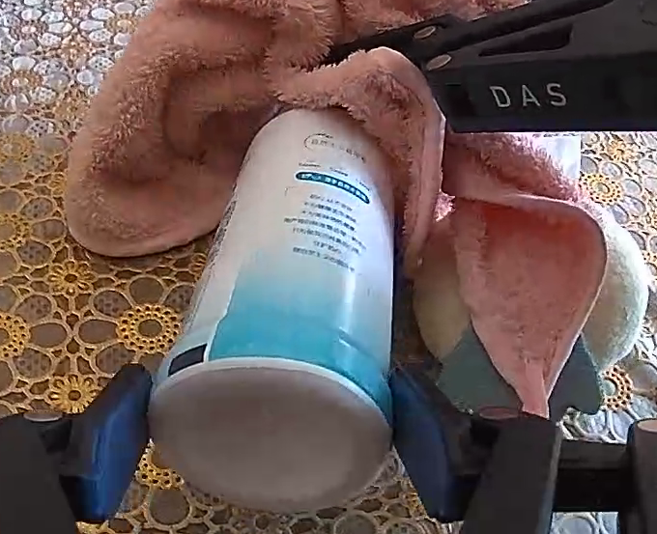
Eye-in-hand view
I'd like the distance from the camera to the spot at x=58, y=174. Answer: 266 millimeters
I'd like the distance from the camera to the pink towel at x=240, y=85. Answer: 226 millimeters
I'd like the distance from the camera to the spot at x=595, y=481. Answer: 93 millimeters
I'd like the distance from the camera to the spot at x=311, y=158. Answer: 184 millimeters
